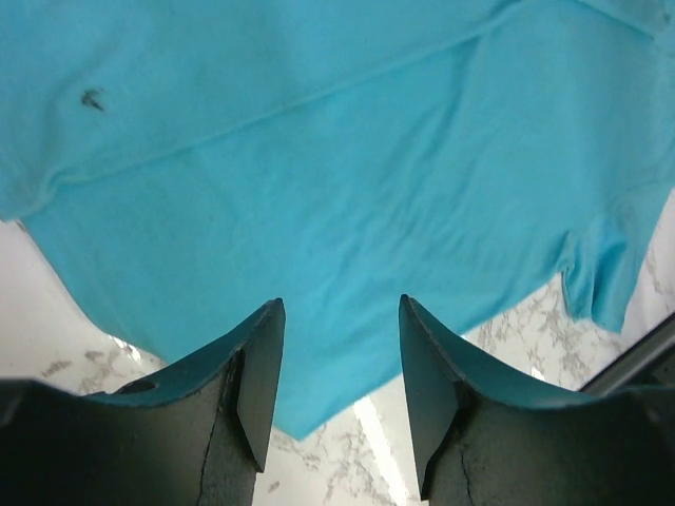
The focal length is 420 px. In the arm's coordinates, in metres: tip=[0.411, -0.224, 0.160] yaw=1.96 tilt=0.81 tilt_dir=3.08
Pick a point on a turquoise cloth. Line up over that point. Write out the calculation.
Turquoise cloth: pixel (212, 158)
Spot straight below the gripper: (250, 250)
Gap right in the image ≈ -0.022 m
Gap up in the image ≈ 0.060 m
Image right, in the arm's axes = (cos(yaw), sin(yaw)) = (cos(1.96), sin(1.96)) = (-0.379, 0.925)
Image up, in the arm's axes = (-sin(yaw), cos(yaw)) = (-0.925, -0.379)
Move = gap right · image right + gap up · image up = -0.022 · (-0.379, 0.925) + 0.060 · (-0.925, -0.379) = (-0.047, -0.043) m
Goal = tip + move = (0.411, -0.224) + (-0.047, -0.043) = (0.364, -0.267) m
Distance to move = √((-0.047)² + (-0.043)²) = 0.064 m
Lined up already (within 0.02 m)? 0.064 ≥ 0.02, so no
